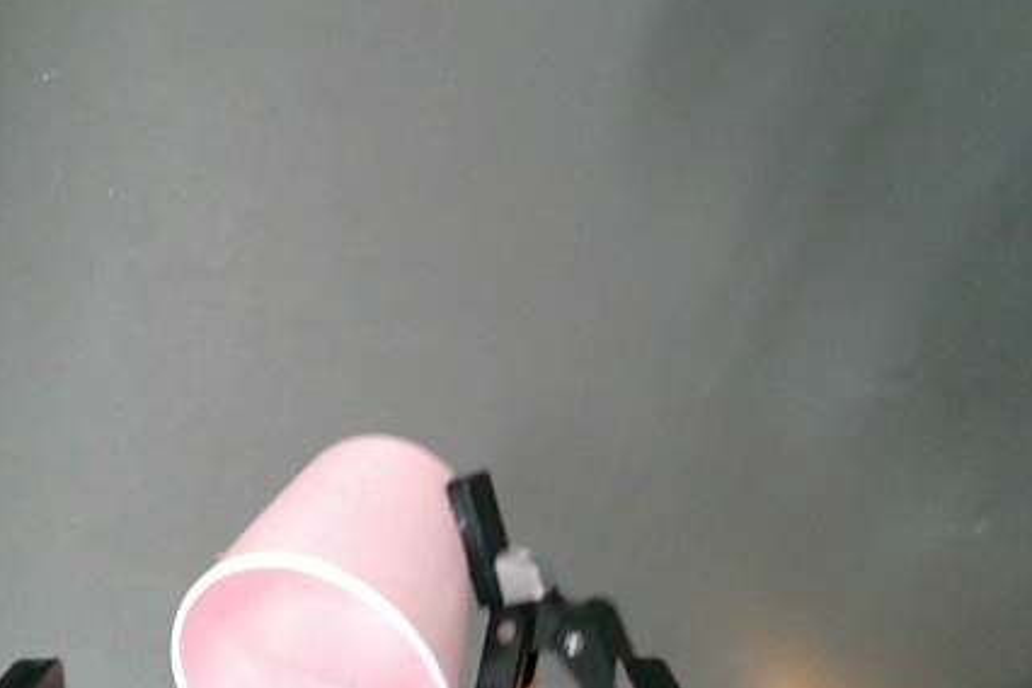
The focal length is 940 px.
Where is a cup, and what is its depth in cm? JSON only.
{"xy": [335, 626], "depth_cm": 26.8}
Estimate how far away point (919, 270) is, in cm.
60.3
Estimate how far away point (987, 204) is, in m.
0.58
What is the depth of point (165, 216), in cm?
63.1
